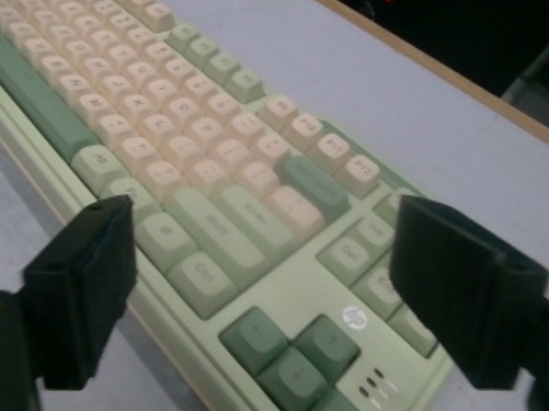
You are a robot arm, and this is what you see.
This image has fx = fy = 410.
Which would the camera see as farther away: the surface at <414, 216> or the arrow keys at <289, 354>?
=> The arrow keys at <289, 354>
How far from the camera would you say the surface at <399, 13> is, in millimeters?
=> 1815mm
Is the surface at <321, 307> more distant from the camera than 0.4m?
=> No
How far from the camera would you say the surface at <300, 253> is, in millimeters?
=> 175mm
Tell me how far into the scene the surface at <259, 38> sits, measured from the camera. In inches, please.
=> 14.4in
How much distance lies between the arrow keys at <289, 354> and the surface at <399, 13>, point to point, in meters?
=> 1.965m
